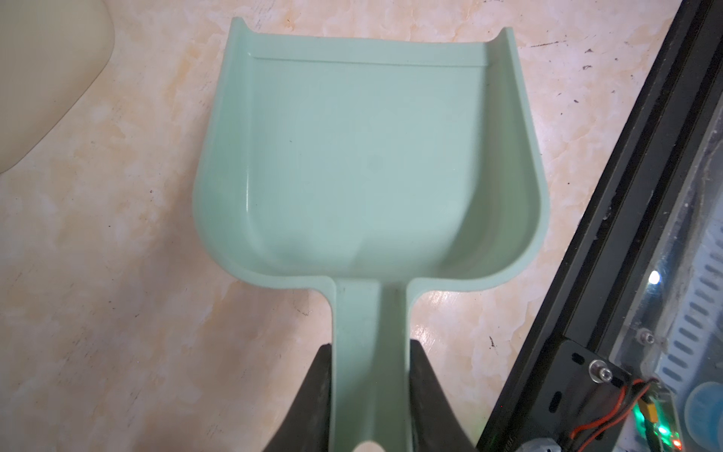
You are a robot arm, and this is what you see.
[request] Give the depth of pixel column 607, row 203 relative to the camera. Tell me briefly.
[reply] That's 0.214 m.
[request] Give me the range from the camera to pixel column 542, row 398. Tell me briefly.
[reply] Maybe 0.197 m.
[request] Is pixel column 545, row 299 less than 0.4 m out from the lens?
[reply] Yep
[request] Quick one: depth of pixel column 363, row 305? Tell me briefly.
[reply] Somewhere near 0.087 m.
